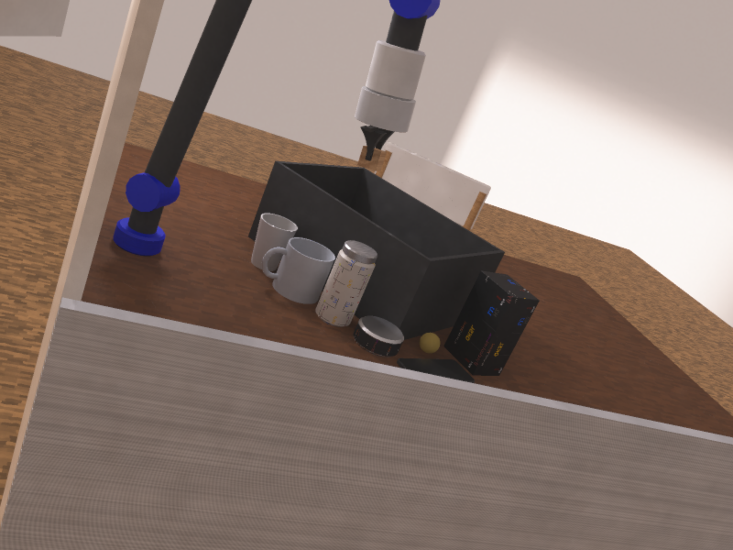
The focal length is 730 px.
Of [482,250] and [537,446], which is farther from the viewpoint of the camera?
[482,250]

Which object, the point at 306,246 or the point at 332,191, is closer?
the point at 306,246

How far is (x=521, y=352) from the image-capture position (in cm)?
151.0

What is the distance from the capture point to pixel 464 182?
2691mm

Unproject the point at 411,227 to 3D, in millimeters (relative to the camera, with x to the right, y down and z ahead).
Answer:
(100, -104, 1609)

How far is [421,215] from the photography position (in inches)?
62.71

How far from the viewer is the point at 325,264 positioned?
50.93 inches

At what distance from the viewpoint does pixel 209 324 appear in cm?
111.6

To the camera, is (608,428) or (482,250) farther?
(482,250)

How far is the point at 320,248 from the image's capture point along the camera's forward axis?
1.358m

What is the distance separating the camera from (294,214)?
4.660 feet

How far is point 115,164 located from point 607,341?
4.537ft

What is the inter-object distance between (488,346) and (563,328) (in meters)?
0.518

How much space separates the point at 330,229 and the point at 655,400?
796 millimetres

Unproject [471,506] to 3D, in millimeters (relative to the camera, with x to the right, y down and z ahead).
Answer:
(141, 312, 984)

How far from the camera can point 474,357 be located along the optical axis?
131.9 centimetres

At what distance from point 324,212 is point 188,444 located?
648 mm
